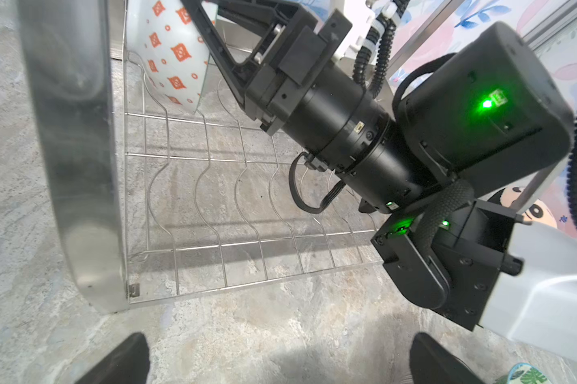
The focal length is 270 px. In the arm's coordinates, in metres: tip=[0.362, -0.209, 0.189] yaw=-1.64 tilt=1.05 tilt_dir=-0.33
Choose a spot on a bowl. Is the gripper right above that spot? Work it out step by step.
Bowl: at (160, 37)
Where the gripper would land: (194, 357)
Error right in the picture ≈ -0.072 m
Error up in the picture ≈ 0.176 m
Picture right, in the arm's axes = (cos(yaw), sin(yaw)) = (cos(-1.64), sin(-1.64)) = (-0.069, -0.998)
Picture up, in the arm's axes = (-sin(yaw), cos(yaw)) = (0.998, -0.069)
Move = error right × picture right + error up × picture up = -0.072 × (-0.069, -0.998) + 0.176 × (0.998, -0.069) = (0.181, 0.060) m
Target = tip + move = (0.362, -0.209) + (0.181, 0.060) = (0.543, -0.149) m
Length of the move = √(0.181² + 0.060²) = 0.191 m
Lined up (within 0.02 m)? 0.191 ≥ 0.02, so no
